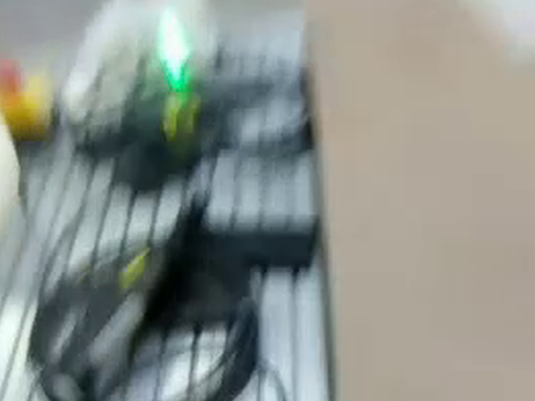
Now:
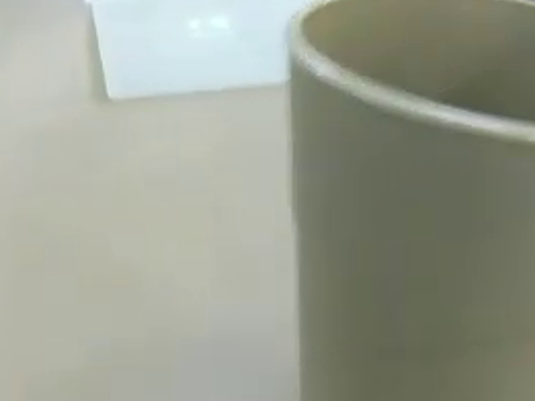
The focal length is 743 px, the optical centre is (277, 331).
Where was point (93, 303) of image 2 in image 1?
out of view
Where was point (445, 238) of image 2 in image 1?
out of view
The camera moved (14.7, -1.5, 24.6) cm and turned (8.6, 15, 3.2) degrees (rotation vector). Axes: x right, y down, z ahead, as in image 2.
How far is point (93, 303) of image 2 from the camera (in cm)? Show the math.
Same point in image 1: out of view, so can't triangulate
Depth by eye ≈ 32.4 cm
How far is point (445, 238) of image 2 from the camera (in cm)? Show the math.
Same point in image 1: out of view, so can't triangulate
Depth by eye ≈ 12.4 cm
